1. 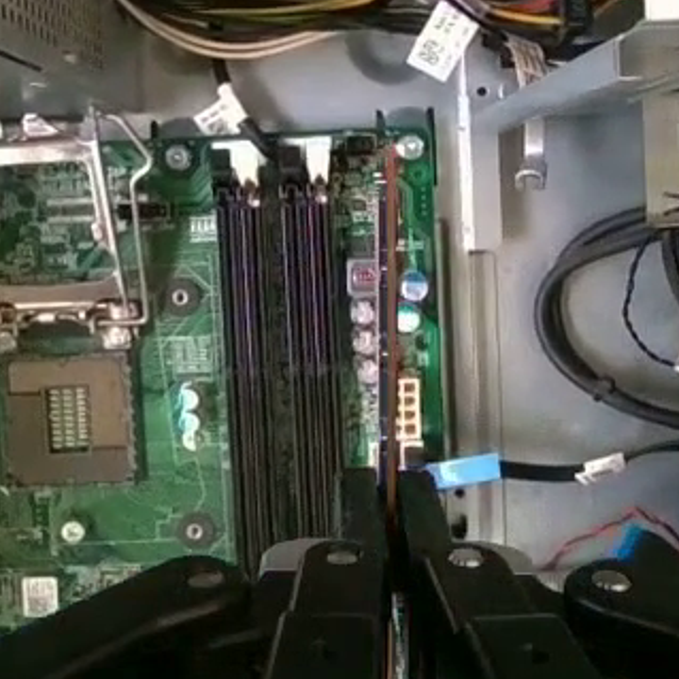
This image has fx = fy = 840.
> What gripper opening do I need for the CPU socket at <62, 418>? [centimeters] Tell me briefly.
About 3.9 cm across.
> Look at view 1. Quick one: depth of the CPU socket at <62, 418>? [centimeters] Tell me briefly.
Depth: 26.5 cm.
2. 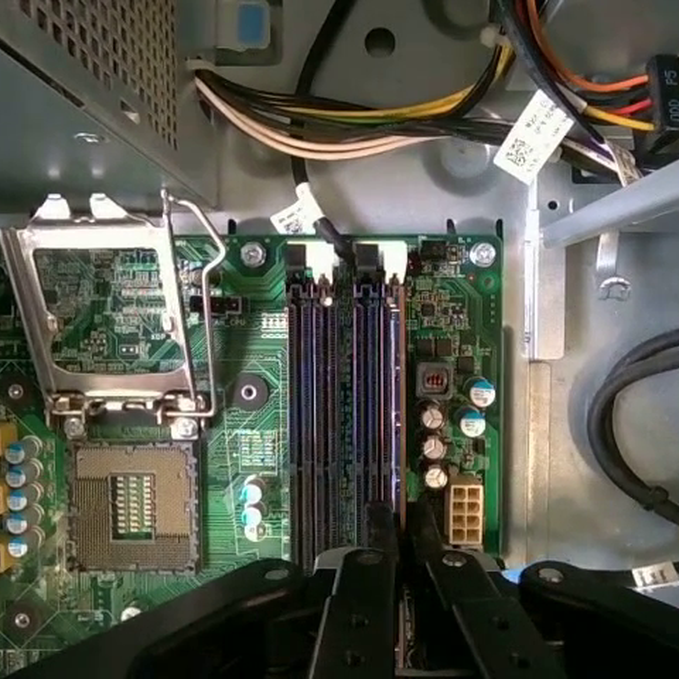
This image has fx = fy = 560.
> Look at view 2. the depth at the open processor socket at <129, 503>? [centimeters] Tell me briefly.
I'd say 17.9 cm.
